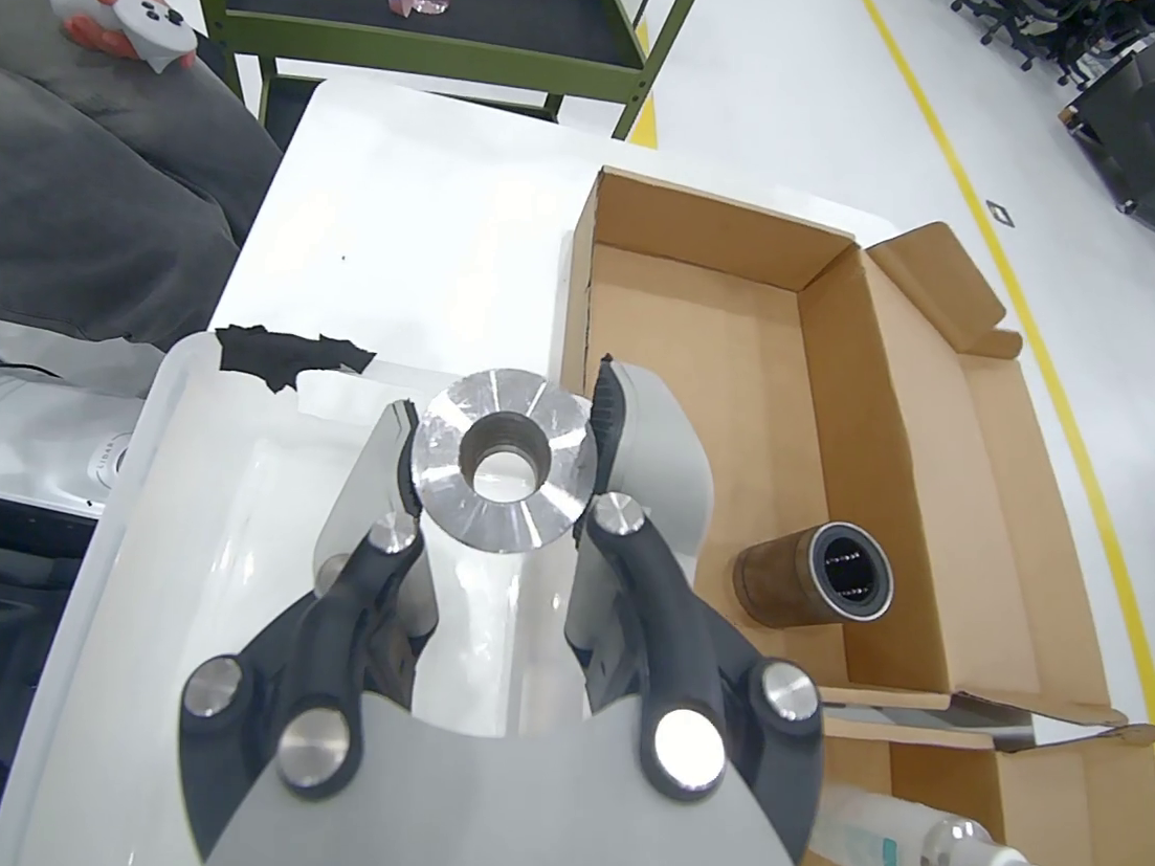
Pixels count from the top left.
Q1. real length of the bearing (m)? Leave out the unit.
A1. 0.086

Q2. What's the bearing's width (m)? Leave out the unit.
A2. 0.052

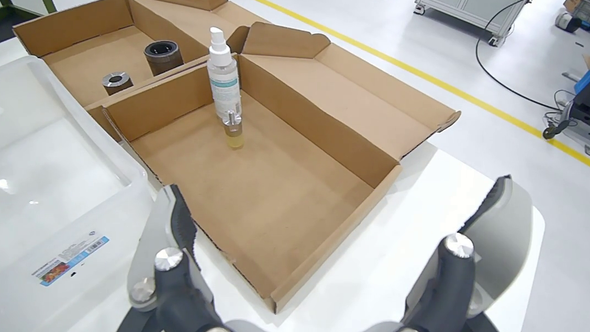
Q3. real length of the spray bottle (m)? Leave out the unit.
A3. 0.136

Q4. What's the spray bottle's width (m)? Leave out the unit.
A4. 0.040

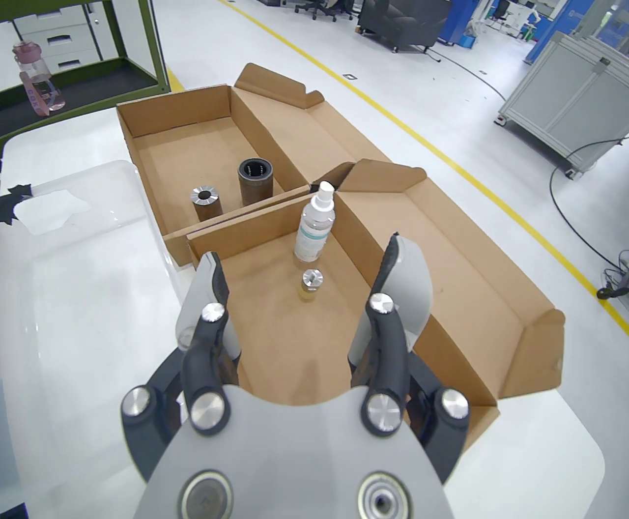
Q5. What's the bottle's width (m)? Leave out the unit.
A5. 0.039

